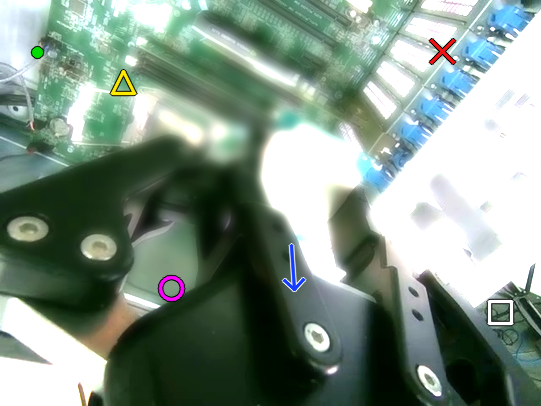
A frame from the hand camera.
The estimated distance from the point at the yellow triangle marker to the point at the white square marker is 212.4 cm.
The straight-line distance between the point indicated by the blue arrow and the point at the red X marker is 22.1 cm.
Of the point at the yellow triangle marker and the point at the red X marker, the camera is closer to the point at the red X marker.
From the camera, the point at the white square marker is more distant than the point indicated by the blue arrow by 169.9 cm.
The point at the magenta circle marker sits 30.8 cm from the camera.
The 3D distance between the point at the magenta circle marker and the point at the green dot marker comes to 25.9 cm.
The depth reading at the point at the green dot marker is 31.7 cm.
